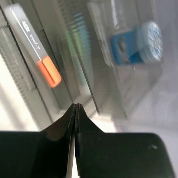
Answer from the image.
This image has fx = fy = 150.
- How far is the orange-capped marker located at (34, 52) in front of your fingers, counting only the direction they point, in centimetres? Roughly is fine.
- 8 centimeters
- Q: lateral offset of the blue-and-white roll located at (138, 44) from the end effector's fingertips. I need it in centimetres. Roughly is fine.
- 9 centimeters right
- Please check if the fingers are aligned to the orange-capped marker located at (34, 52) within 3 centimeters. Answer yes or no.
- no
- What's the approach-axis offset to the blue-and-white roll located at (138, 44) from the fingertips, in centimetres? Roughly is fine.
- 12 centimeters
